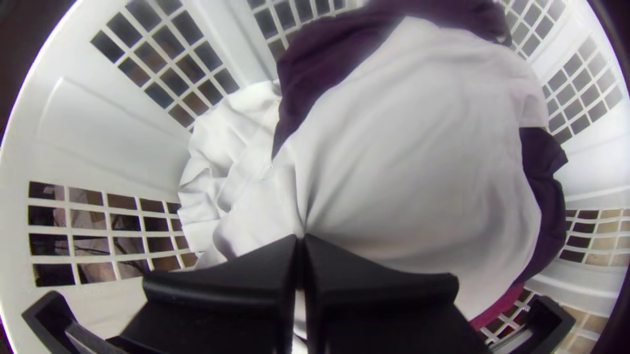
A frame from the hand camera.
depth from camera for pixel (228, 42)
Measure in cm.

17.6 cm

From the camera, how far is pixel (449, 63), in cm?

12.8 cm

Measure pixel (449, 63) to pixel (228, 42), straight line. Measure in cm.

19.3 cm

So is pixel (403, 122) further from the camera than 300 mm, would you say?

No

